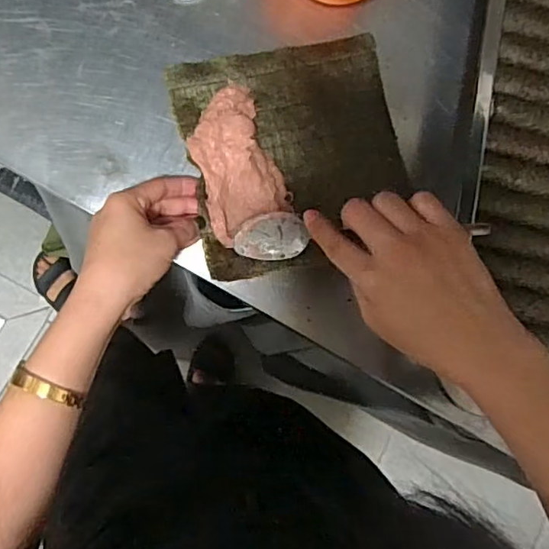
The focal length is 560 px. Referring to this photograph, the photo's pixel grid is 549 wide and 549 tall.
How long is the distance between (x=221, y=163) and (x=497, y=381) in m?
0.247

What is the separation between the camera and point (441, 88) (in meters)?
0.508

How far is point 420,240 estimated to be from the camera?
0.336 meters

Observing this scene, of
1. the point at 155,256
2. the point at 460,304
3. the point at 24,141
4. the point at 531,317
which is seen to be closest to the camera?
the point at 460,304

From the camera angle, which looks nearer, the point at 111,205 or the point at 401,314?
the point at 401,314

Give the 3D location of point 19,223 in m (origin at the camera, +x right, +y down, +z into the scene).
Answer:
(-0.578, -0.116, 1.216)

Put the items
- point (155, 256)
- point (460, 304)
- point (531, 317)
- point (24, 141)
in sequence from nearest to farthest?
point (460, 304) → point (155, 256) → point (24, 141) → point (531, 317)

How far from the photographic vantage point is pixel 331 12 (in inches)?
19.23

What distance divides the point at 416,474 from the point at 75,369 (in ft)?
3.520

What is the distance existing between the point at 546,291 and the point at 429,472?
34.02 inches

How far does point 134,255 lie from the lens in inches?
14.28

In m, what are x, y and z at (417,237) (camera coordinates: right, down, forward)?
(0.082, -0.023, 0.338)

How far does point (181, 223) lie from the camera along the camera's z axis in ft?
1.346

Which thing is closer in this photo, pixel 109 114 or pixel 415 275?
pixel 415 275

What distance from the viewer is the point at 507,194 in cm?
48.0

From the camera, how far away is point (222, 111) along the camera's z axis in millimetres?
442

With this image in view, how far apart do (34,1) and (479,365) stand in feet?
1.433

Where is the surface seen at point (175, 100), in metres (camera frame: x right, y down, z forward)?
(-0.084, -0.148, 0.458)

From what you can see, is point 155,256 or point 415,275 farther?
point 155,256

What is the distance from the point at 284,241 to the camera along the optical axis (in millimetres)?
419

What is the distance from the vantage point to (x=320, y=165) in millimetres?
476

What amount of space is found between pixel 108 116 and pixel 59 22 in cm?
9.3

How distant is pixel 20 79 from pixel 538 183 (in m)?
0.440
